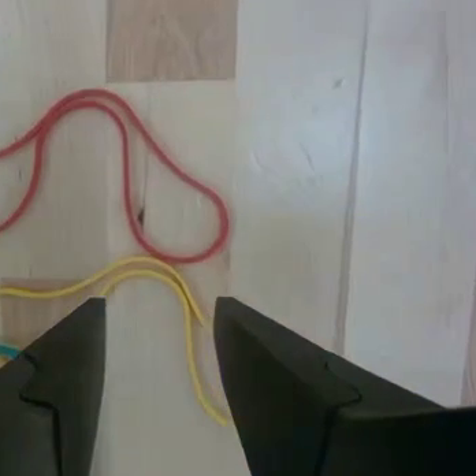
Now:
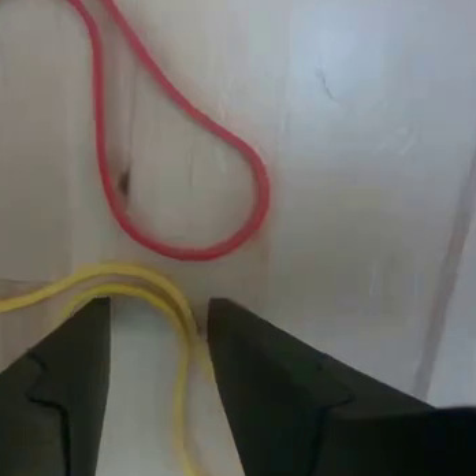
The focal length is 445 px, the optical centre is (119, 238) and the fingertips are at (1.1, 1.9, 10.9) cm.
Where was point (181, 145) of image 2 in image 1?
[175, 195]
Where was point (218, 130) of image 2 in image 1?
[197, 186]
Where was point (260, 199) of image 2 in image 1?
[224, 226]
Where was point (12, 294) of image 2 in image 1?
[68, 285]
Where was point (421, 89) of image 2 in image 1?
[311, 159]
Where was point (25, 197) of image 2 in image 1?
[79, 226]
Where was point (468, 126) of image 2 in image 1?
[341, 179]
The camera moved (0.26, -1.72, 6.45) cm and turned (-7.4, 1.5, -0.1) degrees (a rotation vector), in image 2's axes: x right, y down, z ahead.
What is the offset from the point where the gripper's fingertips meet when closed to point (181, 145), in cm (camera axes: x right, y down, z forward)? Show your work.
Same point in image 1: (175, 195)
Lens distortion: small
With the camera's turn undone = (175, 195) rotated by (7.4, -1.5, 0.1) degrees = (164, 136)
Disparity in x = 164 - 181 = -17 px
Pixels from centre = 164 - 119 = 45 px
Depth = (focal length * move right - pixels from centre * move ahead) / disparity = (445 * 0.26 - 45 * 6.45) / (-17) = (115.7 - 290.25) / (-17) = -174.55 / (-17) = 10.3 cm
Right of the camera = (x - centre x) * depth / focal length = (181 - 119) * 10.3 / 445 = 1.4 cm
Down from the camera = (y - centre y) * depth / focal length = (145 - 238) * 10.3 / 445 = -2.2 cm
Offset = (right, down, depth) - fingertips = (1.4, -2.2, 10.3) - (1.1, 1.9, 10.9) = (0.3, -4.1, -0.6) cm
Between the fingers? no
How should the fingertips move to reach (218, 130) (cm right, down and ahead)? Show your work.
Same point in image 1: (197, 186)
Lens distortion: small
With the camera's turn undone = (197, 186) rotated by (7.4, -1.5, 0.1) degrees = (187, 127)
Disparity in x = 187 - 218 = -31 px
Pixels from centre = 187 - 119 = 68 px
Depth = (focal length * move right - pixels from centre * move ahead) / disparity = (445 * 0.26 - 68 * 6.45) / (-31) = (115.7 - 438.6) / (-31) = -322.9 / (-31) = 10.4 cm
Right of the camera = (x - centre x) * depth / focal length = (218 - 119) * 10.4 / 445 = 2.3 cm
Down from the camera = (y - centre y) * depth / focal length = (130 - 238) * 10.4 / 445 = -2.5 cm
Offset = (right, down, depth) - fingertips = (2.3, -2.5, 10.4) - (1.1, 1.9, 10.9) = (1.2, -4.4, -0.5) cm
Between the fingers? no
